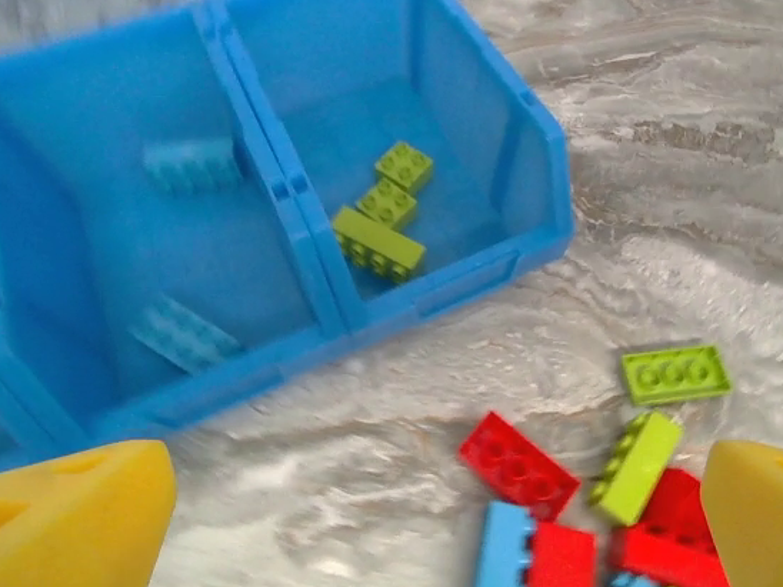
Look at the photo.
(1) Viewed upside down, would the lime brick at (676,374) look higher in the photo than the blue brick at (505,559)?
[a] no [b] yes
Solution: [a]
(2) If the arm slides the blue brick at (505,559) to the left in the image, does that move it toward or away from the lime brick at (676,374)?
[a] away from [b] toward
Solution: [a]
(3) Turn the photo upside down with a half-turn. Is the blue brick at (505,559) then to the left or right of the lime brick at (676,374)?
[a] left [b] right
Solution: [b]
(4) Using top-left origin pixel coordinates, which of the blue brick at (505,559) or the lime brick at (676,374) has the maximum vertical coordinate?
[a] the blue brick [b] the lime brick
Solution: [a]
